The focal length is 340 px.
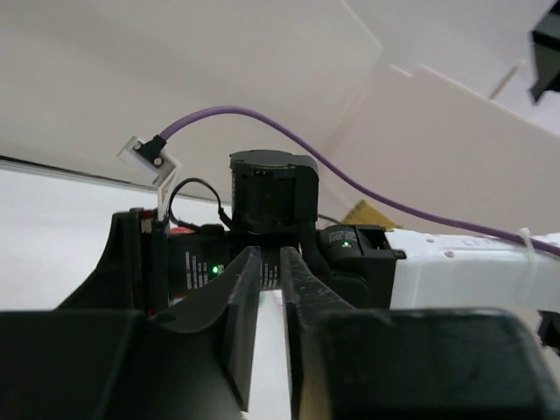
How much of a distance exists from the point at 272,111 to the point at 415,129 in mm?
355

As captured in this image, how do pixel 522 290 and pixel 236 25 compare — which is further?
pixel 236 25

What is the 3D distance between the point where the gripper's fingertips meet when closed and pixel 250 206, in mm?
104

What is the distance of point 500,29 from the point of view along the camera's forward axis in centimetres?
111.4

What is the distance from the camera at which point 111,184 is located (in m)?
0.670

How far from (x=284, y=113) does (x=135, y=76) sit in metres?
0.363

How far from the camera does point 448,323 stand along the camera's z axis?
0.033 metres

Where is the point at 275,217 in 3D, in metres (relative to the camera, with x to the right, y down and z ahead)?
(-0.005, 0.002, 0.255)

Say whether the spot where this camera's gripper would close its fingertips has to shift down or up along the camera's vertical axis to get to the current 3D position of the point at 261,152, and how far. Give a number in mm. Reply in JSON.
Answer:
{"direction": "up", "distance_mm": 65}

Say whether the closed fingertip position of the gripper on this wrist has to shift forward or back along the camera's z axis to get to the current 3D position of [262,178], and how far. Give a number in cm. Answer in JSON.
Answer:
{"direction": "forward", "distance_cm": 9.6}

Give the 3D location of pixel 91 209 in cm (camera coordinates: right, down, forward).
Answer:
(-32.4, -0.9, 57.6)

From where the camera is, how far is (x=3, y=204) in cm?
48.4

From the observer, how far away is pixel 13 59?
1.643 ft

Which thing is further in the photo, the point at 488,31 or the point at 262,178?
the point at 488,31

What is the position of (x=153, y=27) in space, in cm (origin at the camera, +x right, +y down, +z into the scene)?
(-21.8, -31.7, 57.3)

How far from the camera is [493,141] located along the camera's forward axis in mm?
719

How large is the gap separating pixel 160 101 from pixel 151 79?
47mm

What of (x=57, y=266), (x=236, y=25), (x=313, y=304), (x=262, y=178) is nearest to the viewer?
(x=313, y=304)

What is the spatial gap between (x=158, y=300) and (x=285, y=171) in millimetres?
122

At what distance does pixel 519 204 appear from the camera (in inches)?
26.85

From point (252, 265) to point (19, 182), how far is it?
22.95 inches

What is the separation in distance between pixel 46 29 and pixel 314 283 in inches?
24.01

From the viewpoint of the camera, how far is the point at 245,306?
0.327 ft

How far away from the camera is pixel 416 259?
269mm

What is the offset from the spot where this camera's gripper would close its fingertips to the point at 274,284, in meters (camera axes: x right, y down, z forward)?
(-0.001, 0.040, 0.127)

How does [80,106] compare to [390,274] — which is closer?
[390,274]

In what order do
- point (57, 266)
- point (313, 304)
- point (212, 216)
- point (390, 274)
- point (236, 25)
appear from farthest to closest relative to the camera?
point (212, 216) → point (236, 25) → point (57, 266) → point (390, 274) → point (313, 304)
